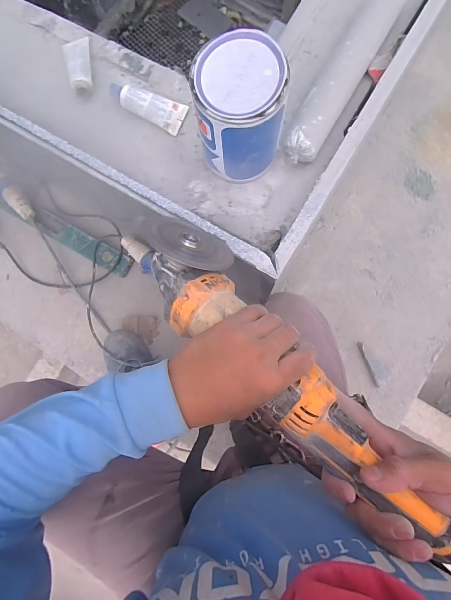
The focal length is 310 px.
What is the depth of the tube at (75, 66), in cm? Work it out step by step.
Edges: (75, 40), (78, 90)
Actual size ≈ 7.4 cm
Apparent size = √((78 - 75)² + (90 - 40)²) = 50 px
Depth = focal length · actual size / apparent size = 310 · 7.4 / 50 = 45.9 cm
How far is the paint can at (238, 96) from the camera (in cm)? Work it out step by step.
Edges: (240, 28), (240, 182)
Actual size ≈ 18.5 cm
Apparent size = 182 - 28 = 154 px
Depth = focal length · actual size / apparent size = 310 · 18.5 / 154 = 37.2 cm
